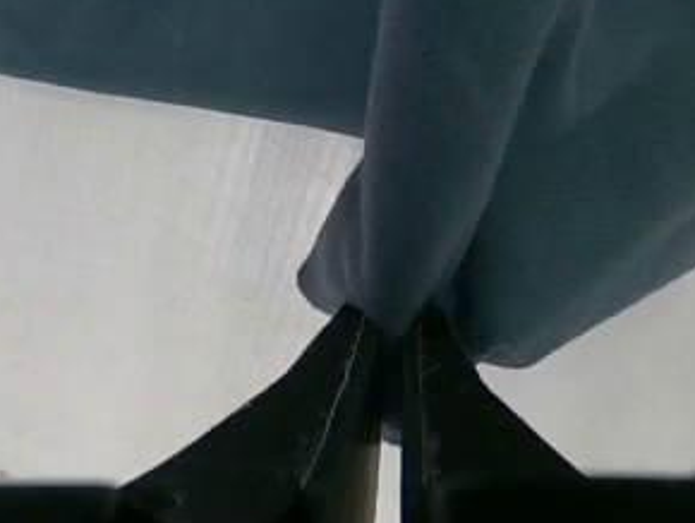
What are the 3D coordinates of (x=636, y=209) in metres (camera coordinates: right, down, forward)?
(0.054, -0.010, 0.171)

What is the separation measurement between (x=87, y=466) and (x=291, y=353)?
0.082m

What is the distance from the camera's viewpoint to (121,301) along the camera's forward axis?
0.302m

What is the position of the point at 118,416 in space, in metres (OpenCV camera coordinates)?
(-0.074, 0.050, 0.315)

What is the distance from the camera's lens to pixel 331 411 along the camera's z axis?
3.93 inches

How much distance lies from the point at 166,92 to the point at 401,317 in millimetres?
155

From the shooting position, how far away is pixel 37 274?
303 mm

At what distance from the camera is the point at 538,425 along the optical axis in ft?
0.307

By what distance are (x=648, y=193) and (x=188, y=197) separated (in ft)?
0.517

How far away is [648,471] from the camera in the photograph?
0.300m

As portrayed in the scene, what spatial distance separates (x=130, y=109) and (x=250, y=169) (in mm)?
39

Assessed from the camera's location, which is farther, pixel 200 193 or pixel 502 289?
pixel 200 193

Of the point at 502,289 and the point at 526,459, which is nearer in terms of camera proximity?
the point at 526,459

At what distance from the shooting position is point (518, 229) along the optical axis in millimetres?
160

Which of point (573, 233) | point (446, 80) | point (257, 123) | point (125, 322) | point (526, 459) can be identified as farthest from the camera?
point (125, 322)

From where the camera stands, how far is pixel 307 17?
0.260 metres

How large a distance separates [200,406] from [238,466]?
231mm

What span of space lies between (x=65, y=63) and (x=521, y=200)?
167 millimetres

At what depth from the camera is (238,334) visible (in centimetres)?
30.1

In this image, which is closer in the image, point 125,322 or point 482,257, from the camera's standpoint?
point 482,257

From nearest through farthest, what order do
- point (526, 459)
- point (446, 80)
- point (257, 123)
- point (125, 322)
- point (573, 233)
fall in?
point (526, 459)
point (446, 80)
point (573, 233)
point (257, 123)
point (125, 322)

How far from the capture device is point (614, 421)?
29.6cm

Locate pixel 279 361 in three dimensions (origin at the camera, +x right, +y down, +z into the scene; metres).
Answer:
(-0.021, 0.031, 0.303)
